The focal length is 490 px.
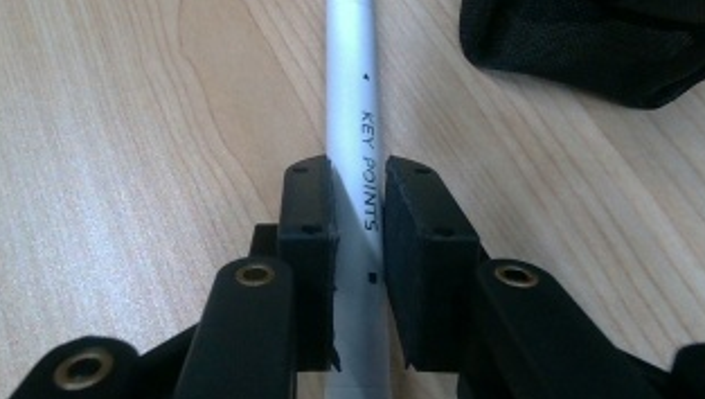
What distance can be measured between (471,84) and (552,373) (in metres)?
0.09

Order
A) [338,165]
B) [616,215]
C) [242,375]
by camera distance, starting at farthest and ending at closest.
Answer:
1. [616,215]
2. [338,165]
3. [242,375]

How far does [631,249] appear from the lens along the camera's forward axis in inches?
4.69

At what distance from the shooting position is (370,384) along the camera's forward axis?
86 mm

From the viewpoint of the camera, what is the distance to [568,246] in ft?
0.39

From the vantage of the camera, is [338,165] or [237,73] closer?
[338,165]

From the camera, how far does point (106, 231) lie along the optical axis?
0.362 feet

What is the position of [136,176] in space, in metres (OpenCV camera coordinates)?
(-0.053, -0.006, 0.116)

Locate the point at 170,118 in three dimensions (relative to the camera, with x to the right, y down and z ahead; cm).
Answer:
(-4.7, -2.1, 12.2)

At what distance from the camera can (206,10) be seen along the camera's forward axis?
13.5 cm

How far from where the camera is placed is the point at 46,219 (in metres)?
0.11

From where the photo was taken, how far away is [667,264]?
0.388ft

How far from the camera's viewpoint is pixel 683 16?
0.305ft

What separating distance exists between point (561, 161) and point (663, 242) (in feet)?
0.09

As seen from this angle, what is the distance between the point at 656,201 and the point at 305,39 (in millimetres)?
97

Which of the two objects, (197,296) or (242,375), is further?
(197,296)

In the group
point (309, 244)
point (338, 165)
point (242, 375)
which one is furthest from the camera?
point (338, 165)

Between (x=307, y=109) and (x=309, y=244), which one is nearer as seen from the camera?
(x=309, y=244)

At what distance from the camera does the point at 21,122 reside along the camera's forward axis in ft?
0.39

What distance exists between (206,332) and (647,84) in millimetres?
117

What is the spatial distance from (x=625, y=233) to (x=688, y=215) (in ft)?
0.05

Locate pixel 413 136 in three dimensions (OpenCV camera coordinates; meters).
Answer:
(0.015, -0.016, 0.125)

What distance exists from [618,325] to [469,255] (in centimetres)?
5.6
